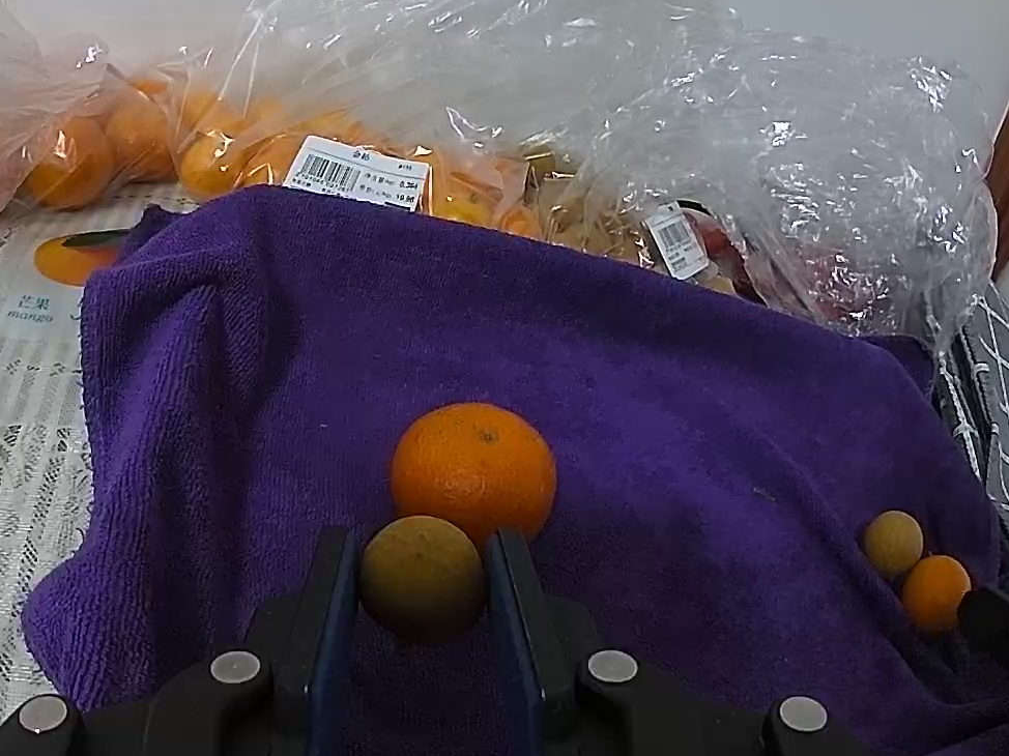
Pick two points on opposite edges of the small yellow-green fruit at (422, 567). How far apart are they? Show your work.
Physical size ≈ 2.4 cm
Edges: (422, 516), (422, 641)
Size in pixels = 641 - 516 = 125 px
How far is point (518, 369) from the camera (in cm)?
22.7
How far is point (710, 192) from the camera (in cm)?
29.1
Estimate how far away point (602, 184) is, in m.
0.289
